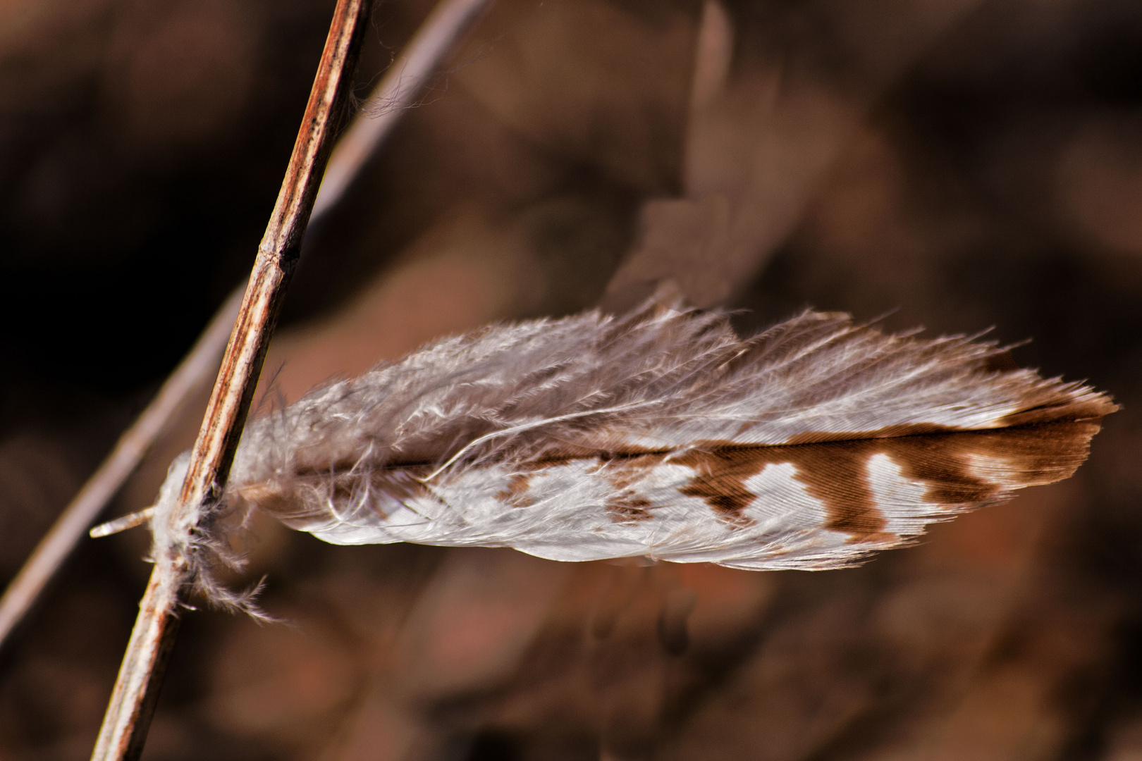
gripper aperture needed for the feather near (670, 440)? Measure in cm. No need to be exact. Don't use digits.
two centimetres

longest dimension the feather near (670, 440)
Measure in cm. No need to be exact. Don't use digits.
seven centimetres

